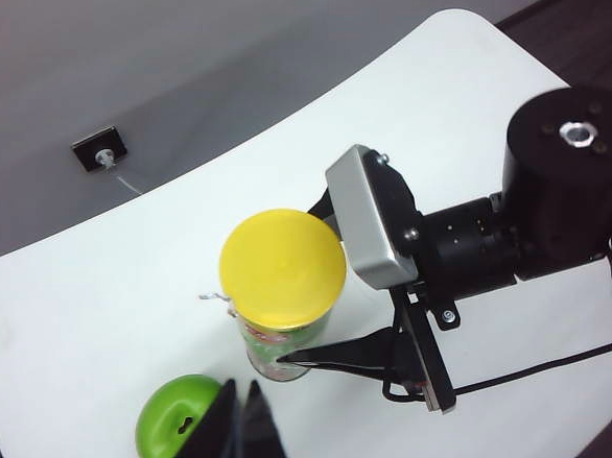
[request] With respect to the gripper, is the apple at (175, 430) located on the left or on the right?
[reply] left
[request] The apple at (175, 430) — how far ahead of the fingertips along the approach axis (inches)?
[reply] 6.4 inches
